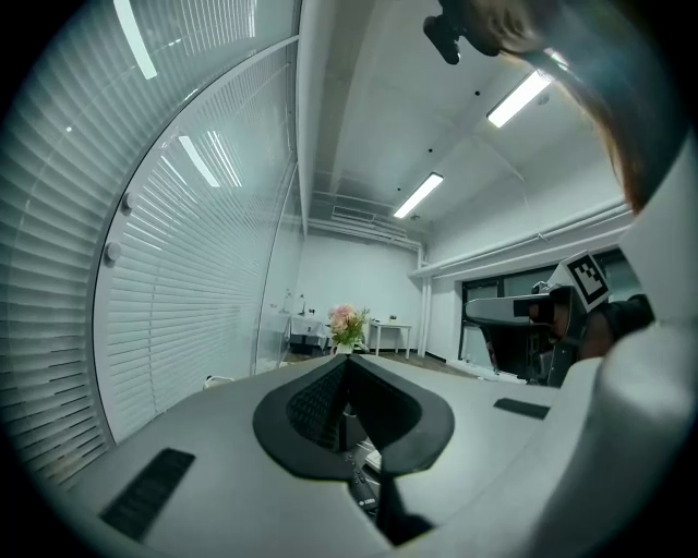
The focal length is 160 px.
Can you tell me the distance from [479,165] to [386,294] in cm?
312.5

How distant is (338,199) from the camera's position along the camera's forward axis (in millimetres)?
3372

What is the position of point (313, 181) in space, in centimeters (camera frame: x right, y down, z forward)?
(-65.4, -185.2, 291.0)

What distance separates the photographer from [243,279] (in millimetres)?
814

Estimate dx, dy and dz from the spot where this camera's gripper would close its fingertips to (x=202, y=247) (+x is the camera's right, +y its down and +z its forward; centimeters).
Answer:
(-48.9, -14.8, 32.9)

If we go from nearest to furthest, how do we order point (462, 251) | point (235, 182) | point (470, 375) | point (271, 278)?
1. point (235, 182)
2. point (271, 278)
3. point (470, 375)
4. point (462, 251)

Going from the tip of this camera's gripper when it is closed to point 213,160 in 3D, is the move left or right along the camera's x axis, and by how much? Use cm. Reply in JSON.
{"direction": "left", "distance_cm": 43.1}

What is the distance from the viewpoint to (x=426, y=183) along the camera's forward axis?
6.653 feet

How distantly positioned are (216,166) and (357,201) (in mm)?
3297

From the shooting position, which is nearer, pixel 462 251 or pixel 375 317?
pixel 462 251

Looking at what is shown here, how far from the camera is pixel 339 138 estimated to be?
200.9cm

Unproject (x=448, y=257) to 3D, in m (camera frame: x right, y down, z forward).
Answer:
(2.182, -0.403, 3.204)

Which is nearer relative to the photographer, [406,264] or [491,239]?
[491,239]

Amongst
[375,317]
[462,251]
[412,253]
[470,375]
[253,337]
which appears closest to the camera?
[253,337]

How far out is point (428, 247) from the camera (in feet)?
12.695

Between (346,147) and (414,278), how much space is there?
3.208 m

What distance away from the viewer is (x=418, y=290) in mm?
3915

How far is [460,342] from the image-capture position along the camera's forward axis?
116.54 inches

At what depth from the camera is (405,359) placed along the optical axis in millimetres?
3218

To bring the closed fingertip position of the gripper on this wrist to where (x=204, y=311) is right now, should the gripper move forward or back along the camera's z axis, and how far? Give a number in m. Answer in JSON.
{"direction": "forward", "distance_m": 0.379}

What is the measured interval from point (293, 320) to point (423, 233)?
12.136 feet

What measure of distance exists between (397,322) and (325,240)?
8.248 ft

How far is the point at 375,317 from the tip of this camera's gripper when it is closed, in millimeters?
3644

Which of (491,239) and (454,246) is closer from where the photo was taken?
(491,239)

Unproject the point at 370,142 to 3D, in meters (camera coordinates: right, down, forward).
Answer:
(0.339, -1.985, 2.022)

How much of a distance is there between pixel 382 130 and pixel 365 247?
242.0cm

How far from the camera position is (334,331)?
1.784 ft
